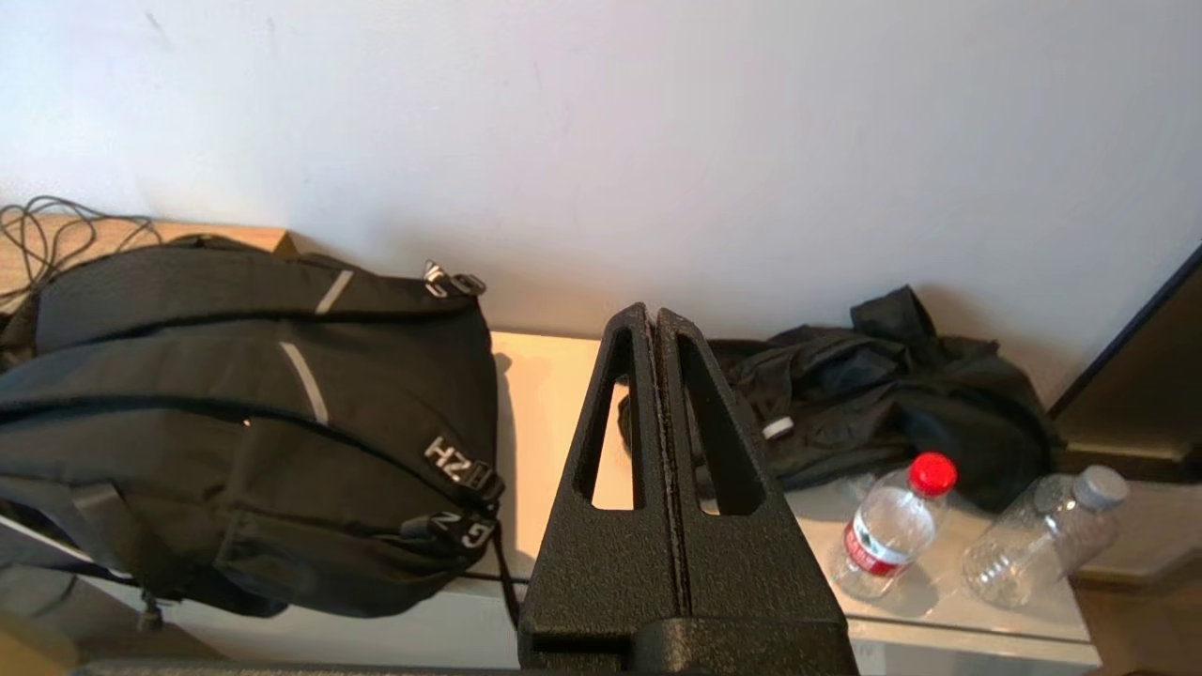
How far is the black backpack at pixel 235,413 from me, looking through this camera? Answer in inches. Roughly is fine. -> It's roughly 18 inches from the lens.
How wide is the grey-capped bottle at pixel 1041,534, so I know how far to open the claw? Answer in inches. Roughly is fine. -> Maybe 3 inches.
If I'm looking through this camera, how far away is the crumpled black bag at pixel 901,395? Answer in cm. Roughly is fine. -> About 62 centimetres.
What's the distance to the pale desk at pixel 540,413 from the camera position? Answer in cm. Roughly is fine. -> Around 76 centimetres.
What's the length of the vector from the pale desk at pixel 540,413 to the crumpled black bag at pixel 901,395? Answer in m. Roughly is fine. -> They're about 0.41 metres apart.
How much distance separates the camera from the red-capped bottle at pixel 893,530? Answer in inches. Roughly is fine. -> 21 inches.
